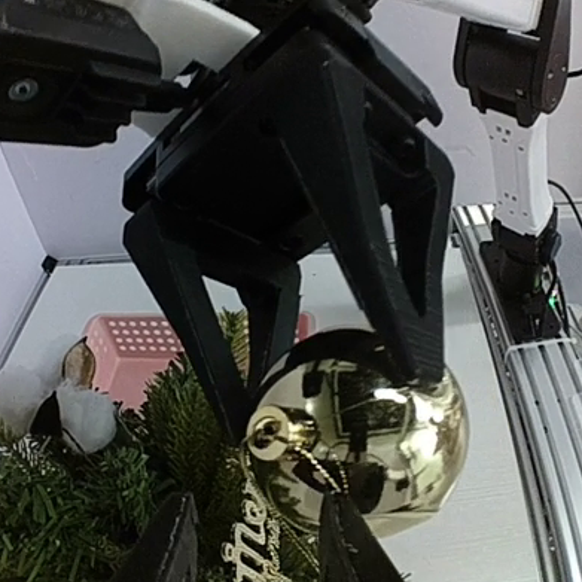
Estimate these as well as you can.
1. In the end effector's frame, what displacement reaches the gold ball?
Right: 1.6 centimetres, up: 0.9 centimetres, forward: 1.7 centimetres
